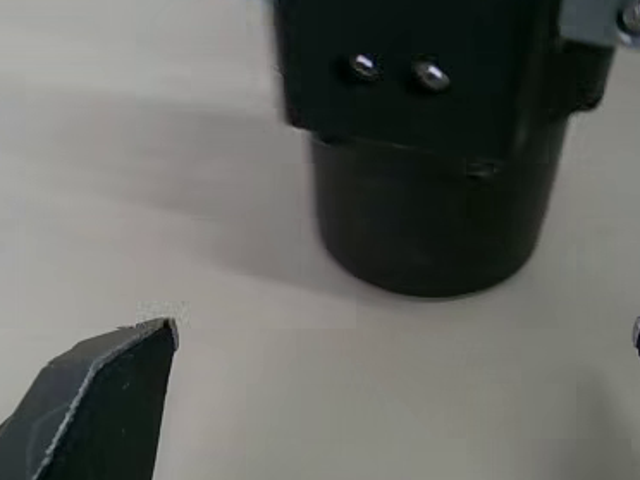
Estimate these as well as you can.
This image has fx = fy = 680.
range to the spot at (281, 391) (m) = 0.12
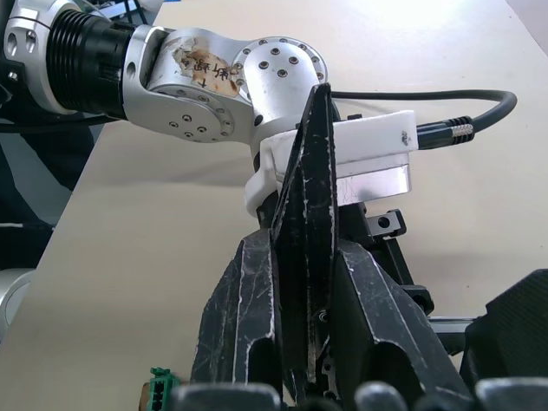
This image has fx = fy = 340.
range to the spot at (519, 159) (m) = 0.24
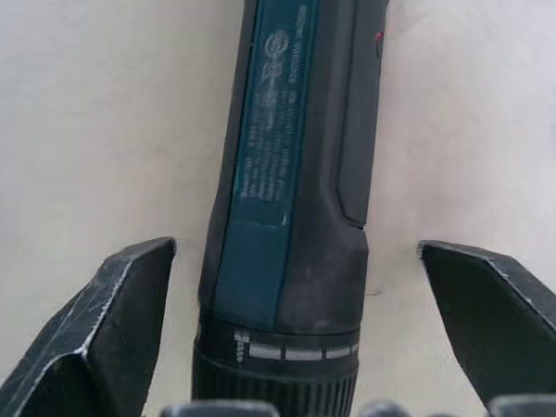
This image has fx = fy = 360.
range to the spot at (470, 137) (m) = 0.10
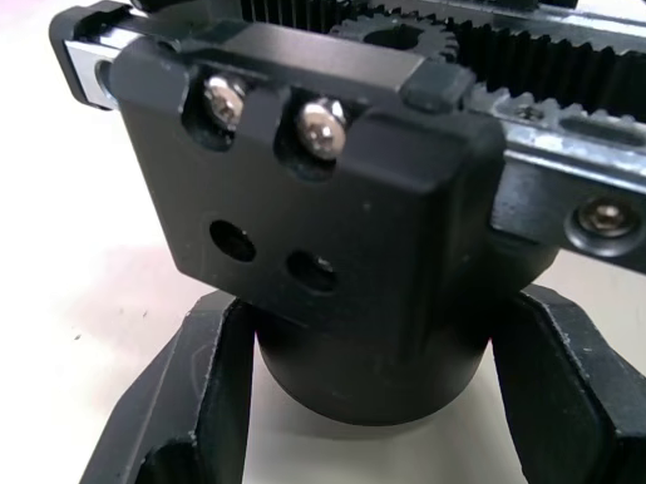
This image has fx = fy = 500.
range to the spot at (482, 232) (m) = 0.06
